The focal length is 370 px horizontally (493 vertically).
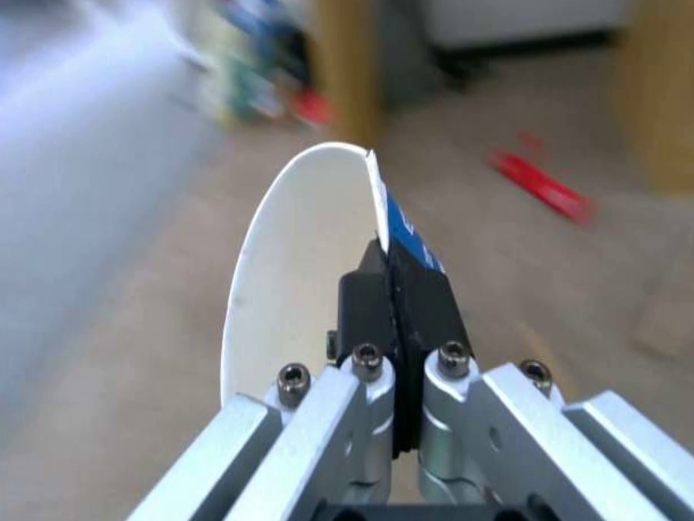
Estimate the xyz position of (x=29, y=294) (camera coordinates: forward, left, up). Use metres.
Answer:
(1.097, 0.952, -0.078)

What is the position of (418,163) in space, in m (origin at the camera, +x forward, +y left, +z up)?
(1.041, -0.208, 0.208)

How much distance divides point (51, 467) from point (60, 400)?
14.0 cm

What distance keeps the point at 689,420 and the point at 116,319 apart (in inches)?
45.51

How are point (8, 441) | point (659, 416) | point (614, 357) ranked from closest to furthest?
point (659, 416) → point (614, 357) → point (8, 441)

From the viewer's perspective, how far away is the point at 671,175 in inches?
29.43

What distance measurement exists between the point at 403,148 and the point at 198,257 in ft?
2.109

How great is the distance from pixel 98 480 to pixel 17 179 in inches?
62.74

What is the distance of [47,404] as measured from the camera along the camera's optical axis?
80.9 centimetres

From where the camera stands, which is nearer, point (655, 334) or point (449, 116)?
point (655, 334)

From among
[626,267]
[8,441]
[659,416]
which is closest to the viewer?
[659,416]

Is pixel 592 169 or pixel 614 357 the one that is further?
pixel 592 169

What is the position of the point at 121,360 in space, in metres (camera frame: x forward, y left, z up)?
(0.839, 0.520, -0.172)

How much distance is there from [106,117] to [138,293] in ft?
3.447

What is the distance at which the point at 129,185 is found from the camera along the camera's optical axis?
4.619ft

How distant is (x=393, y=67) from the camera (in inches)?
46.14

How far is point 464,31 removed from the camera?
4.130ft

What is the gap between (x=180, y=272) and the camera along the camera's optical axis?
0.990 m

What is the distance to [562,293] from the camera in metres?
0.671

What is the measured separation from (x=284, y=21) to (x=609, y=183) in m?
1.047

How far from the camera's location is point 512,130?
1.031 meters

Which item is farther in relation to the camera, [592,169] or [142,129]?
[142,129]

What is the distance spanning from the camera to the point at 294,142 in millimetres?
1297
